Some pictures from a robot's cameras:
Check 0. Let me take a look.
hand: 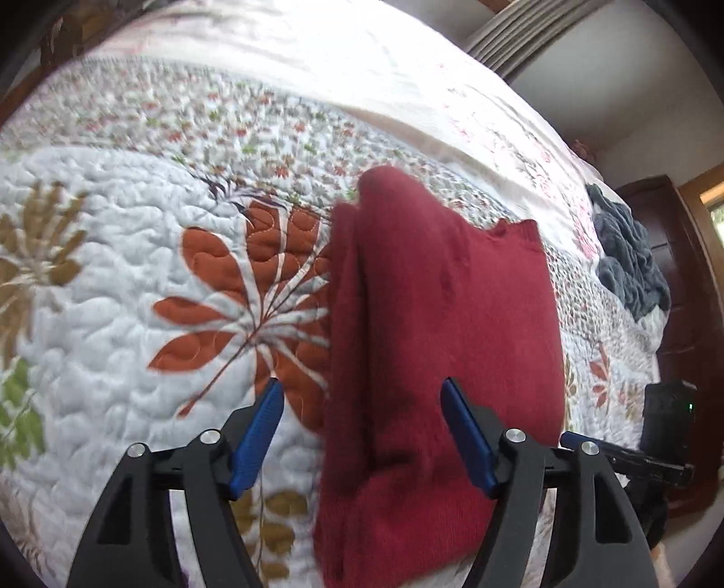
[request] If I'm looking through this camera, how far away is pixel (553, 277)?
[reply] Approx. 38.9 centimetres
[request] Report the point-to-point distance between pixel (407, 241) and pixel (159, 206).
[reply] Approx. 15.9 centimetres
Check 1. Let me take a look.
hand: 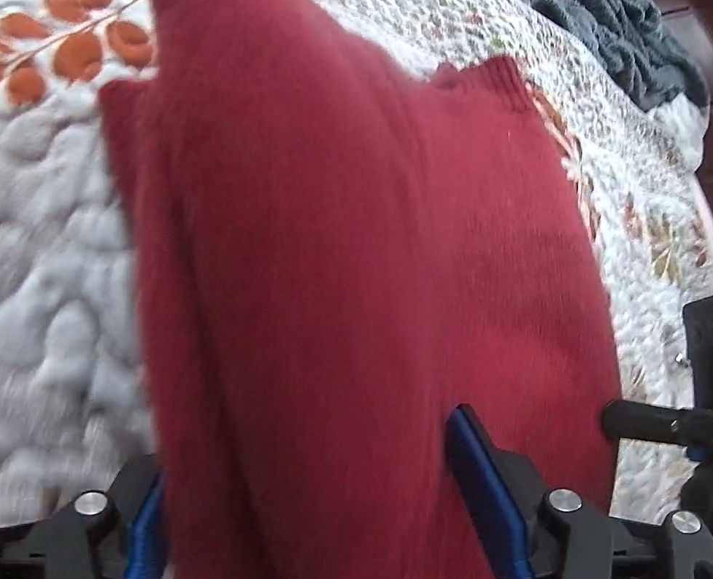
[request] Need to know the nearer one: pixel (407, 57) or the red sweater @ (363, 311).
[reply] The red sweater @ (363, 311)
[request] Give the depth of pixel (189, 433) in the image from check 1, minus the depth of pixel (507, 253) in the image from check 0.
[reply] -16.7 centimetres
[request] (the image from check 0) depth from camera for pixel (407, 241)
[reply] Approx. 15.8 centimetres
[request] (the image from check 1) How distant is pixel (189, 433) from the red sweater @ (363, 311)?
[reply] Approx. 4.1 centimetres
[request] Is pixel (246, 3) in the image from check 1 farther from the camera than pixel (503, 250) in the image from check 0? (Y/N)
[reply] N
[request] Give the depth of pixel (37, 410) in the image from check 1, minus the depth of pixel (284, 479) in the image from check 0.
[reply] -3.4 centimetres
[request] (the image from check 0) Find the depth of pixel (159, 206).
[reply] Approx. 13.3 centimetres
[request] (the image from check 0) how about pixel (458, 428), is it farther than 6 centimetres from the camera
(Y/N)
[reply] Y
